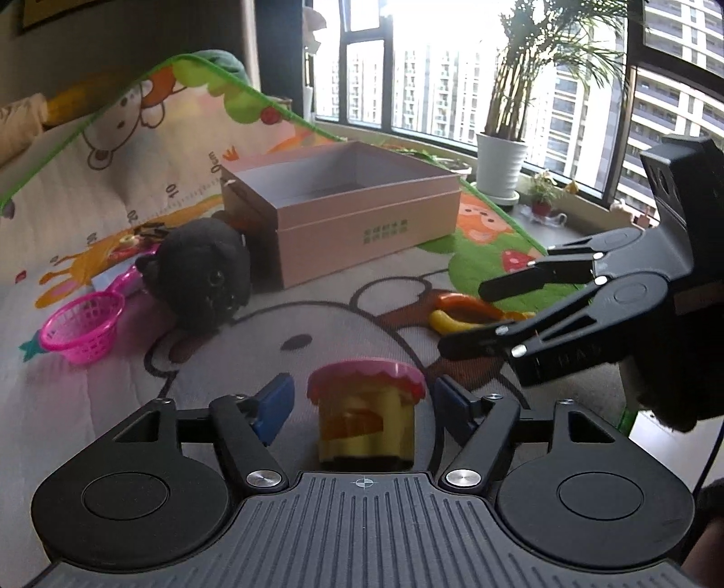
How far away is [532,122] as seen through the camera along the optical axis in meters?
1.732

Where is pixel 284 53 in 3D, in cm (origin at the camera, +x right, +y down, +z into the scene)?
(-29.5, -92.3, 100.5)

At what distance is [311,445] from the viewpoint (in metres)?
0.161

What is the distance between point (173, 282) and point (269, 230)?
0.296 feet

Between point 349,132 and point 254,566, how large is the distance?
3.378 metres

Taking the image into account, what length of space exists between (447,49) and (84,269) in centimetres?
273.1

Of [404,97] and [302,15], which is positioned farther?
[404,97]

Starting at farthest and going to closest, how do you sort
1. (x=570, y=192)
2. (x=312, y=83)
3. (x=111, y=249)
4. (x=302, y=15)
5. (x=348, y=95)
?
(x=312, y=83), (x=348, y=95), (x=570, y=192), (x=302, y=15), (x=111, y=249)

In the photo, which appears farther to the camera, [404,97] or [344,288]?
[404,97]

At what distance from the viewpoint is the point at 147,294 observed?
259mm

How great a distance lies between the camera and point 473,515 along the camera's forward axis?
0.163ft

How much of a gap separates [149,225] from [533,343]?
1.324 feet

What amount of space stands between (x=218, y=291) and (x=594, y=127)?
2.219 meters

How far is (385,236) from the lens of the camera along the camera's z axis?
0.979 ft

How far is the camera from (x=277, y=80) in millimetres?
1051

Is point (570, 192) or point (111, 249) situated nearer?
point (111, 249)

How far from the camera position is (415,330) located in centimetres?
23.3

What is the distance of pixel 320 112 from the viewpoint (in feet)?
11.286

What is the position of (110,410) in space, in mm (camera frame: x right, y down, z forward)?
(-160, 71, 162)

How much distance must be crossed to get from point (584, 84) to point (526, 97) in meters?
0.458

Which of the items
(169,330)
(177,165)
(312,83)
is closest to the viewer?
(169,330)

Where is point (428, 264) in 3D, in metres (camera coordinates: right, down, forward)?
(0.059, -0.031, 0.303)

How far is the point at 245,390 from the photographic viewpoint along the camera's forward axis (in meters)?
0.188
